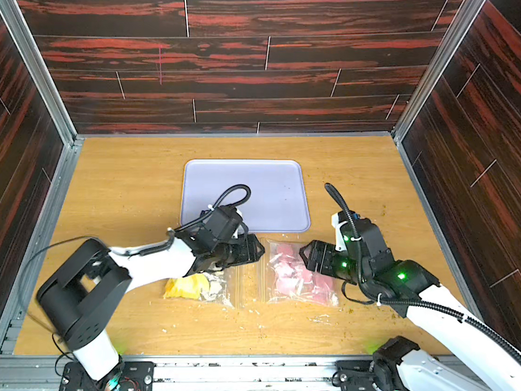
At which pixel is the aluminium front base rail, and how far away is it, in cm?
(191, 387), 75.6 cm
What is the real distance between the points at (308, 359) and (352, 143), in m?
0.72
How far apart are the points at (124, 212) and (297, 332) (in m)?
0.58
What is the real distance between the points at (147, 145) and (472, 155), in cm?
96.4
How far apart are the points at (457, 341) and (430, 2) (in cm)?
80.3
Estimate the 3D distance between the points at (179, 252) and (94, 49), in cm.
67.3
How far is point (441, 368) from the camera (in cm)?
58.9
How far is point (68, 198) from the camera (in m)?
1.05
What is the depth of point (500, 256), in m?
0.81
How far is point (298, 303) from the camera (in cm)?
85.6
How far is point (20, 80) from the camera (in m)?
0.97
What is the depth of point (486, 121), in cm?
84.5
